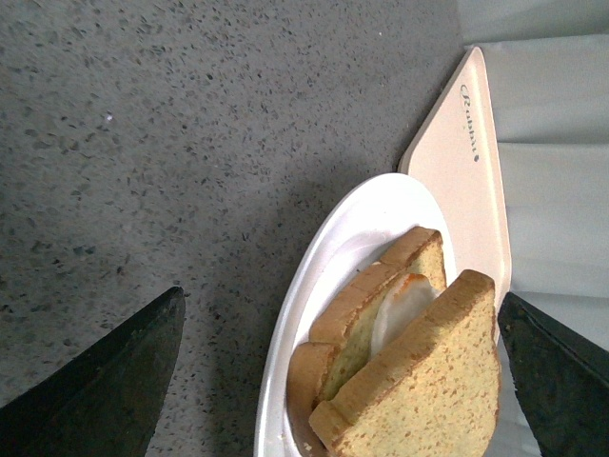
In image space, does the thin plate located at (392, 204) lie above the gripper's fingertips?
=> Yes.
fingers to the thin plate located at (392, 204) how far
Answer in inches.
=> Approximately 5.0 inches.
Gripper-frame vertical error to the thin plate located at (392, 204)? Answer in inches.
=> Down 0.9 inches.
